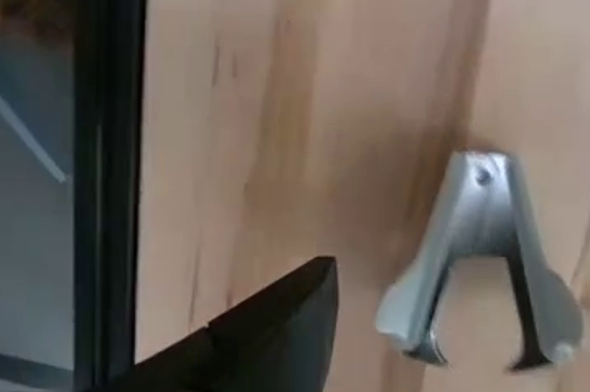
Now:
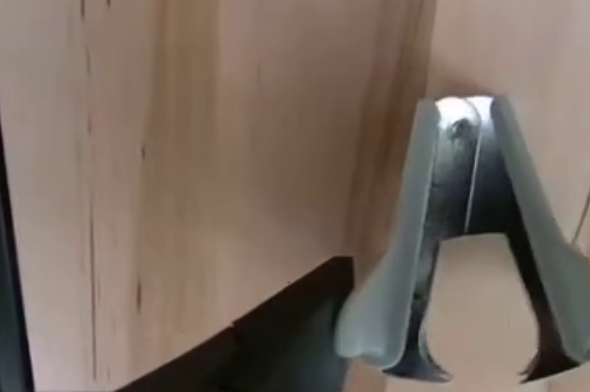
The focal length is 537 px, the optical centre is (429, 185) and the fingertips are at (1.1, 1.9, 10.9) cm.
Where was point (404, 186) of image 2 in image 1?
[434, 215]
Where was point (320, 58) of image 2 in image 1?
[387, 122]
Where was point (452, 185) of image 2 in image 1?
[471, 218]
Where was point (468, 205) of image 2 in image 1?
[482, 233]
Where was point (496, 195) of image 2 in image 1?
[503, 228]
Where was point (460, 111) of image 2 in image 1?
[483, 163]
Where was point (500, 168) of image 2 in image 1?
[507, 210]
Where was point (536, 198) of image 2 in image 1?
[531, 234]
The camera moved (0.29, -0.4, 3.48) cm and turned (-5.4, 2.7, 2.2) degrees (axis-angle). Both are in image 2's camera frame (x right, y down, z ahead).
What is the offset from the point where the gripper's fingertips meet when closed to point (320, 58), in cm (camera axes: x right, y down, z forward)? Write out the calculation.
Same point in image 1: (387, 122)
Lens distortion: small
Without the rotation = (387, 122) rotated by (5.4, -2.7, -2.2) degrees = (357, 72)
Disparity in x = 357 - 320 = 37 px
Pixels from centre = 357 - 429 = -72 px
Depth = (focal length × move right - pixels from centre × move ahead) / disparity = (537 × 0.29 - (-72) × 3.48) / 37 = (155.73 - (-250.56)) / 37 = 406.29 / 37 = 11.0 cm
Right of the camera = (x - centre x) × depth / focal length = (320 - 429) × 11.0 / 537 = -2.2 cm
Down from the camera = (y - centre y) × depth / focal length = (58 - 185) × 11.0 / 537 = -2.6 cm
From the fingertips = (right, down, depth) - fingertips = (-2.2, -2.6, 11.0) - (1.1, 1.9, 10.9) = (-3.3, -4.5, 0.1) cm
Between the fingers? no
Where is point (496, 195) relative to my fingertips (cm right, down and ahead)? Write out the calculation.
Same point in image 1: (503, 228)
Lens distortion: small
Without the rotation = (503, 228) rotated by (5.4, -2.7, -2.2) degrees = (478, 175)
Disparity in y = 175 - 195 = -20 px
Pixels from centre = 175 - 185 = -10 px
Depth = (focal length × move down - pixels from centre × move ahead) / disparity = (537 × (-0.4) - (-10) × 3.48) / (-20) = (-214.8 - (-34.8)) / (-20) = -180 / (-20) = 9.0 cm
Right of the camera = (x - centre x) × depth / focal length = (496 - 429) × 9.0 / 537 = 1.1 cm
Down from the camera = (y - centre y) × depth / focal length = (195 - 185) × 9.0 / 537 = 0.2 cm
From the fingertips = (right, down, depth) - fingertips = (1.1, 0.2, 9.0) - (1.1, 1.9, 10.9) = (0.0, -1.7, -1.9) cm
Between the fingers? no
